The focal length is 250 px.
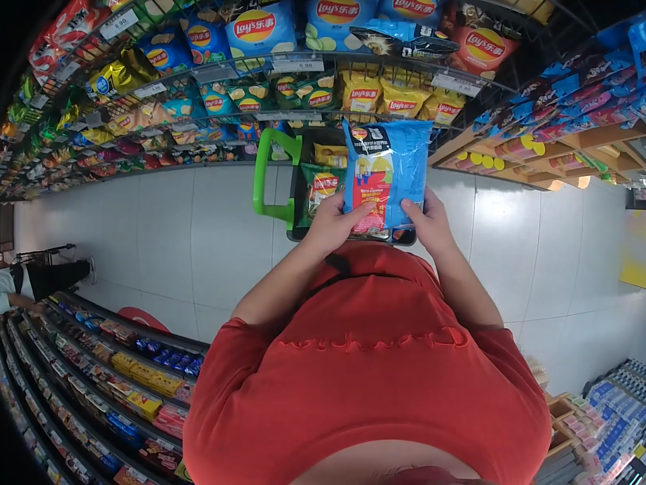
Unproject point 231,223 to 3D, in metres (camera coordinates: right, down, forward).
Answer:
(-0.553, -0.114, 1.416)

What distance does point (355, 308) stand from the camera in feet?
1.005

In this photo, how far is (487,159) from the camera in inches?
38.38

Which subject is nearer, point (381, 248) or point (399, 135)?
point (399, 135)

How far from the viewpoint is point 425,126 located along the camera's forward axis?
1.117 feet

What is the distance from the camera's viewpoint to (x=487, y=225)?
4.245 feet

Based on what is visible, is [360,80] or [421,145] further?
[360,80]

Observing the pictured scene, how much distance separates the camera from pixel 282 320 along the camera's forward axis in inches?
14.39

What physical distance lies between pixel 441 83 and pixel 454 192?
3.577ft

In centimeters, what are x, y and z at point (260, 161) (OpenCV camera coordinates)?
(-15.1, -19.0, 55.1)

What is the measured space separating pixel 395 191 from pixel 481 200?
1.265 meters

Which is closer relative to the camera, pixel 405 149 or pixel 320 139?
pixel 405 149

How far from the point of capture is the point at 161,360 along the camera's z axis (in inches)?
47.15

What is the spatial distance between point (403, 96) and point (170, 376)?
171.4cm

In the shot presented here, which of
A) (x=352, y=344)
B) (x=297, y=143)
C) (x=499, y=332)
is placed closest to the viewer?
(x=352, y=344)

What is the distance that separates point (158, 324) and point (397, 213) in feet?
6.179

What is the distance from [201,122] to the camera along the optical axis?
27.53 inches

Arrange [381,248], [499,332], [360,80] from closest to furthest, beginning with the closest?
1. [499,332]
2. [381,248]
3. [360,80]

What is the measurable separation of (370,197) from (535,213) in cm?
161.5

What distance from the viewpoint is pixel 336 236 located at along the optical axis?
39.8 cm

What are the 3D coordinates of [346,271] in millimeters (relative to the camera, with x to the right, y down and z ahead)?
(38, 46, 399)

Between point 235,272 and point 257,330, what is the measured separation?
3.966 feet

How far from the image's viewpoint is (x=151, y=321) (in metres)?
1.534
